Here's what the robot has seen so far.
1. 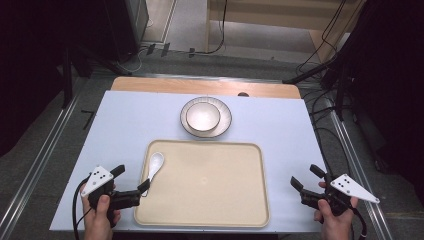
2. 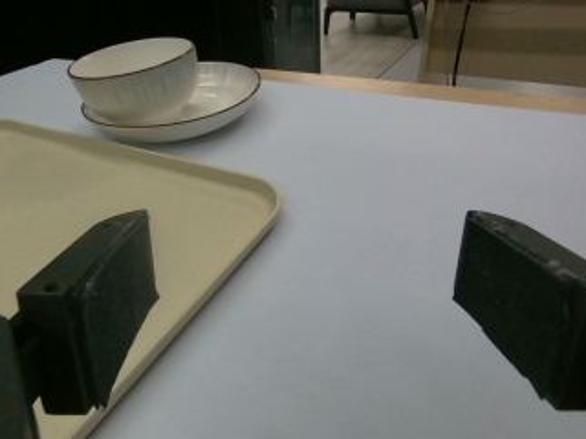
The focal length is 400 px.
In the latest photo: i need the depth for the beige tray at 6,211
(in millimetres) 299 millimetres.
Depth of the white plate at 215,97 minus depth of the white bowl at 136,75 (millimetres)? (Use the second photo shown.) 104 millimetres.
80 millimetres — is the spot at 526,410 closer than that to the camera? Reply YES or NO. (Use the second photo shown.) NO.
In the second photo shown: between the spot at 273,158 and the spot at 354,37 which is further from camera The spot at 354,37.
